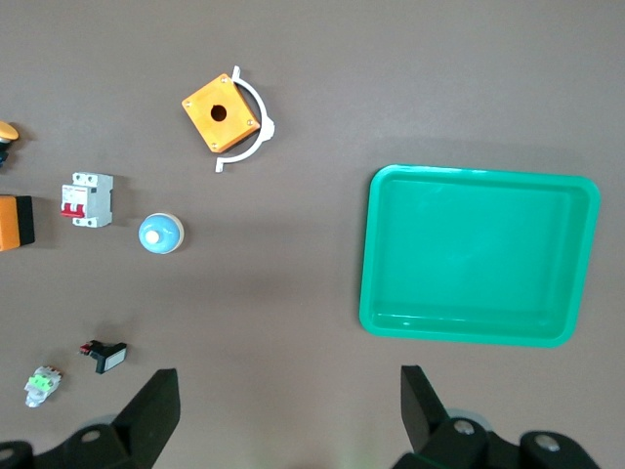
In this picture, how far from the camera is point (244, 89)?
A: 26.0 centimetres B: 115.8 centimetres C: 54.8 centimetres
C: 54.8 centimetres
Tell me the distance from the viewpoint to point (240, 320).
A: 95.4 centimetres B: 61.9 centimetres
B: 61.9 centimetres
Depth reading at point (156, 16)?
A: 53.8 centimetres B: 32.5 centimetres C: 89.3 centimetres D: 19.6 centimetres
A: 53.8 centimetres
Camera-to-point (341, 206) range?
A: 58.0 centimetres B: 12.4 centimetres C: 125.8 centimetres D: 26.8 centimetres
A: 58.0 centimetres
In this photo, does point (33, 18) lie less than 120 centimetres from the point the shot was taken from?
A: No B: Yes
B: Yes
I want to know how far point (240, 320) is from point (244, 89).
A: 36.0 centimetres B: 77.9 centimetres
A: 36.0 centimetres
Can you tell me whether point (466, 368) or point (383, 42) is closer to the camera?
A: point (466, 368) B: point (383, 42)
B: point (383, 42)
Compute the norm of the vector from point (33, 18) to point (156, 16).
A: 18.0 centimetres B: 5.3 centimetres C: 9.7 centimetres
A: 18.0 centimetres
